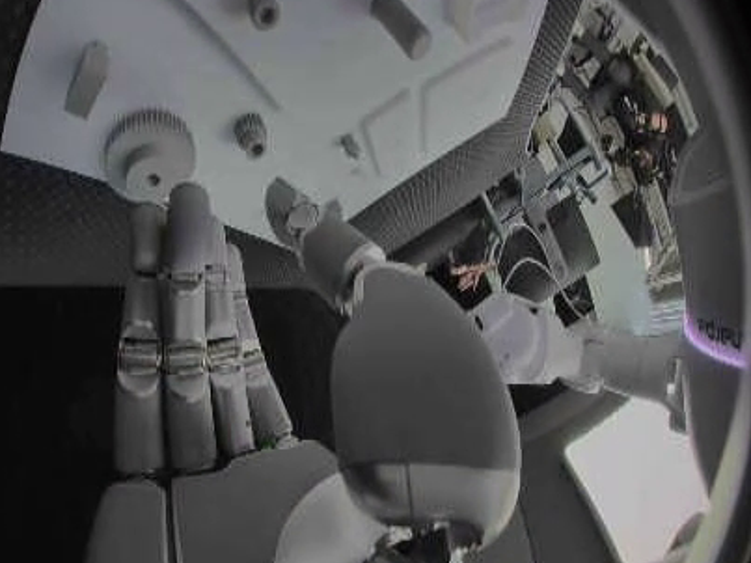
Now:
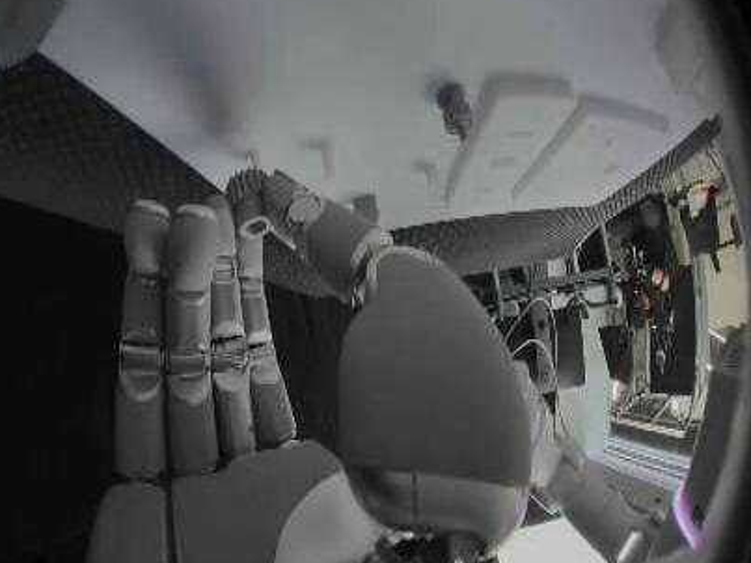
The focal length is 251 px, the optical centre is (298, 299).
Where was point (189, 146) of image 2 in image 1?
[231, 219]
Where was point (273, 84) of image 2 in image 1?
[265, 179]
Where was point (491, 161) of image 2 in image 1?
[391, 147]
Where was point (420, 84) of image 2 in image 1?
[329, 144]
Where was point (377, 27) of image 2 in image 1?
[300, 139]
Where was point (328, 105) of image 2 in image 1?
[292, 174]
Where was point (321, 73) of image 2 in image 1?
[284, 165]
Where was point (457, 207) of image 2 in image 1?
[394, 177]
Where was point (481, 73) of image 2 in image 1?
[355, 122]
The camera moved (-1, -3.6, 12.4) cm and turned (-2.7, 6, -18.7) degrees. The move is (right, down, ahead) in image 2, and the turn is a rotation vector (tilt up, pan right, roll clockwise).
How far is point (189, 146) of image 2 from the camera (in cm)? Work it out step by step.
In image 1: (231, 219)
Lens distortion: too large to triangulate
Depth: about 11.9 cm
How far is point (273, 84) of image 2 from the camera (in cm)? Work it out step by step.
In image 1: (265, 179)
Lens distortion: too large to triangulate
Depth: about 9.1 cm
